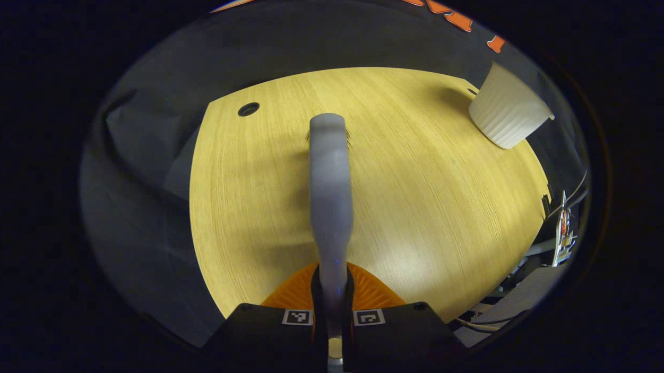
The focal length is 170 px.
The range from the camera to the surface at (225, 235) is 17.9 centimetres.
The surface at (311, 293) is at a depth of 8.9 centimetres.
From where the picture was taken, the surface at (255, 204) is about 19.6 centimetres away.
The camera's distance to the surface at (218, 253) comes out to 16.9 centimetres.
In this photo, of the surface at (236, 200) and the surface at (444, 248), the more distant one is the surface at (236, 200).
Judging by eye, the surface at (396, 181) is 20.4 centimetres from the camera.
